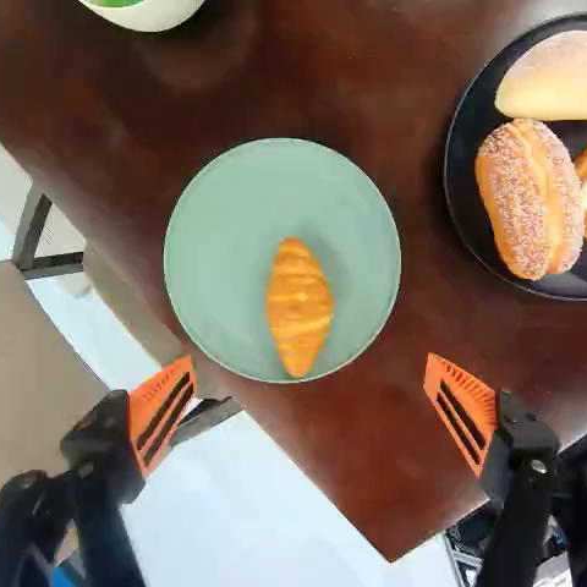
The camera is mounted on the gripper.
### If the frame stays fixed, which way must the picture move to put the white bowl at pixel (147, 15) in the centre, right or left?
right

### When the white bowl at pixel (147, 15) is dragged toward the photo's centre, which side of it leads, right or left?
right

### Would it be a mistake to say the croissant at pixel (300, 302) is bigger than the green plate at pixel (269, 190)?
yes

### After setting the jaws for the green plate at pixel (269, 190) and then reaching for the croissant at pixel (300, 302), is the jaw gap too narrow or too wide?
too wide

